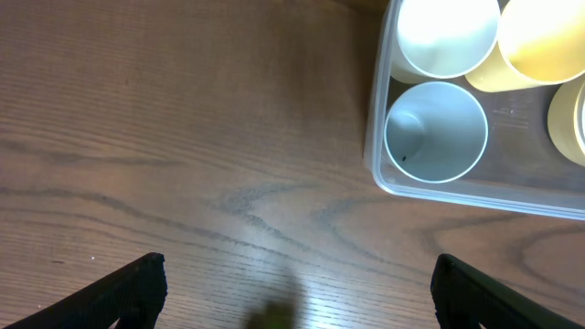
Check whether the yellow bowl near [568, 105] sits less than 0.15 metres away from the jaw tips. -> no
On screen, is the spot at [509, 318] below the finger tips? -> yes
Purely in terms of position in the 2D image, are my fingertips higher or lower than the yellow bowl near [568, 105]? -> lower
